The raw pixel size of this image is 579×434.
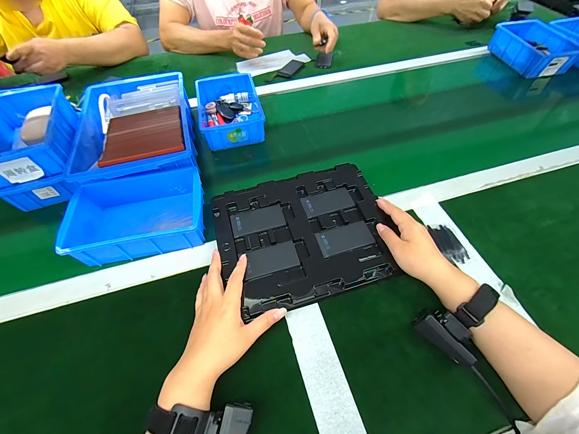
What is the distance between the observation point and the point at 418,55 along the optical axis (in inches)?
31.67

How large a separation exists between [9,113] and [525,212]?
3.294 ft

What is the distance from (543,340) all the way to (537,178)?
370mm

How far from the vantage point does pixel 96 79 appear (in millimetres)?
758

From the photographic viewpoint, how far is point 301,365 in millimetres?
328

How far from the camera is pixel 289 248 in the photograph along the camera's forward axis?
1.298 ft

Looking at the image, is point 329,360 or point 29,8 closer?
point 329,360

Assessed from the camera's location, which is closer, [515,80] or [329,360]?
[329,360]

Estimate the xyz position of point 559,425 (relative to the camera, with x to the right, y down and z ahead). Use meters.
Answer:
(0.275, 0.212, 0.261)

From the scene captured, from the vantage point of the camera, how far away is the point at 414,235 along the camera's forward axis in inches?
13.90

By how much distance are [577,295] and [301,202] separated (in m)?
0.433

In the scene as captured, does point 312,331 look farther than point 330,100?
No

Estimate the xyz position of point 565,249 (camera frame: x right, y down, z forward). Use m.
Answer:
(0.458, 0.055, 0.425)

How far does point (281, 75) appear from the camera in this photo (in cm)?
73.8

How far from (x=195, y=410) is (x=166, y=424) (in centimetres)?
2.8

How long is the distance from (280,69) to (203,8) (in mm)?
411

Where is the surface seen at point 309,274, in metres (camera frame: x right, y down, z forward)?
(0.028, 0.083, 0.370)

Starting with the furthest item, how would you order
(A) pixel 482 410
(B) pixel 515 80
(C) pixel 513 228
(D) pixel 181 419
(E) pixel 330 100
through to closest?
(B) pixel 515 80
(E) pixel 330 100
(C) pixel 513 228
(A) pixel 482 410
(D) pixel 181 419

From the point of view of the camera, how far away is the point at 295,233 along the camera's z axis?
0.407 m

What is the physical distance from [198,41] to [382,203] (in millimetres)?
802

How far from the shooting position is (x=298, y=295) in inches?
13.98

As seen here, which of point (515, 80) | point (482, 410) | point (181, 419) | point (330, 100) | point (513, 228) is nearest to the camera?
point (181, 419)

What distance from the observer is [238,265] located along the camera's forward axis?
36.2 cm
